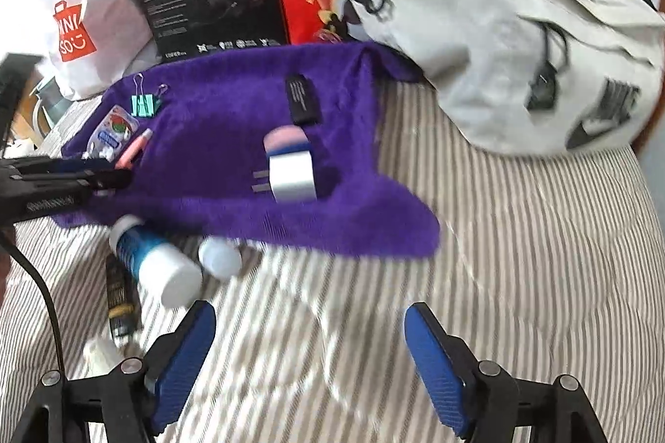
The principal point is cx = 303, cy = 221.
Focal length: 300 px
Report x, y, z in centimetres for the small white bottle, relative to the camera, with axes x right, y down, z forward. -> (-5.6, 2.0, 18.0)
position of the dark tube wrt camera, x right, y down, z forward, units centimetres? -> (-14.0, 5.4, 18.6)
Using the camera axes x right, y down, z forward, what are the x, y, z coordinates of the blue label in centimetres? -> (-11.7, 1.4, 17.7)
